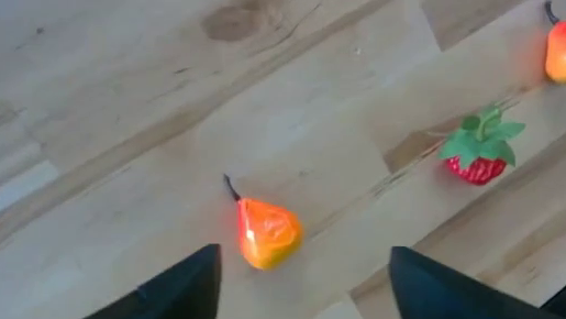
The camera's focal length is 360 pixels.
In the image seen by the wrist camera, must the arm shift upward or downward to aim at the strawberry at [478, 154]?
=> up
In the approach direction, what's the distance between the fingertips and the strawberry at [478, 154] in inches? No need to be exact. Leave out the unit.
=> 4
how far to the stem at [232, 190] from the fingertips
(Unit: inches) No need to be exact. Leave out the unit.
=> 3
